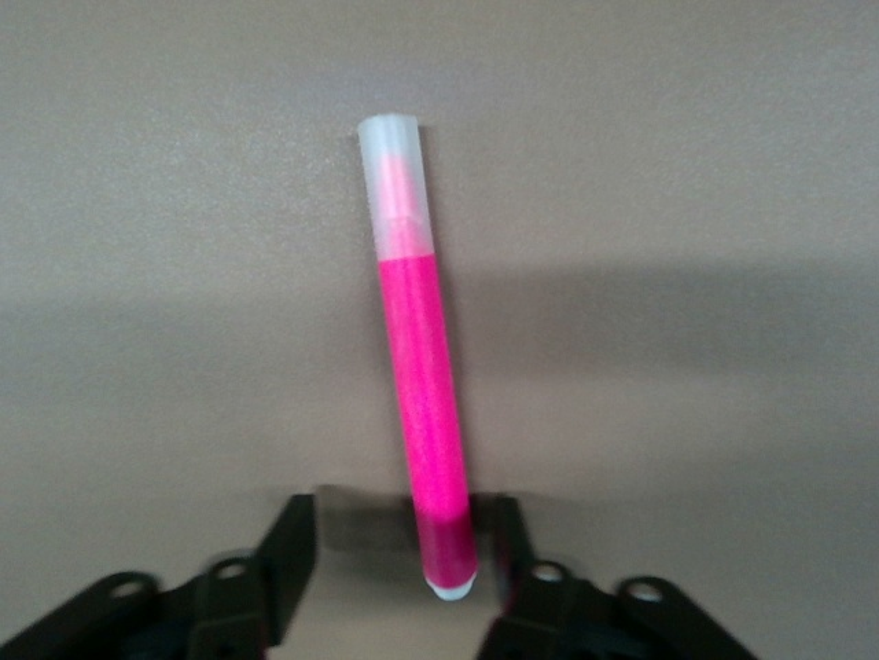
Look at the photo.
length (the pen at (389, 136)):
13 centimetres.
